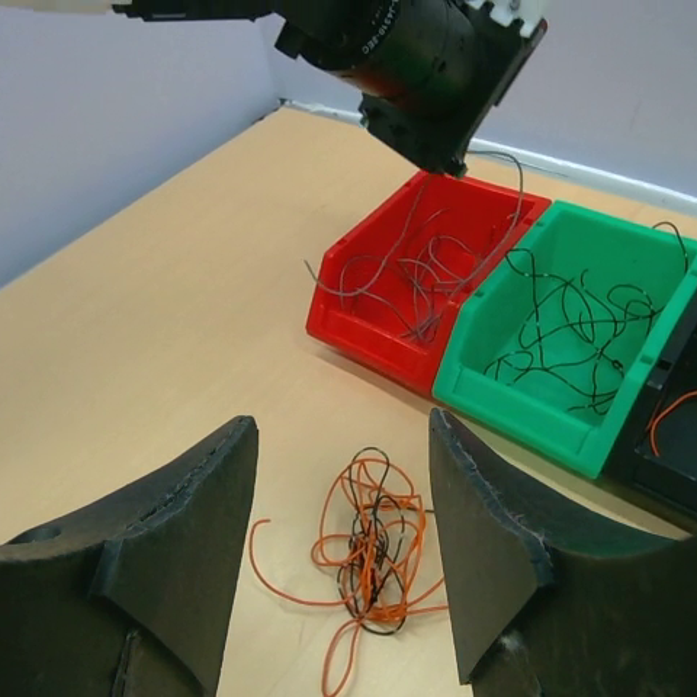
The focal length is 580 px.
[INFO] farther object (the glossy red bin at column 461, row 233 | the green plastic bin at column 625, row 265): The glossy red bin.
[INFO] estimated width of the green plastic bin at column 625, row 265: 12 centimeters.
[INFO] line length the glossy red bin at column 461, row 233 to the green plastic bin at column 625, row 265: 14 centimeters.
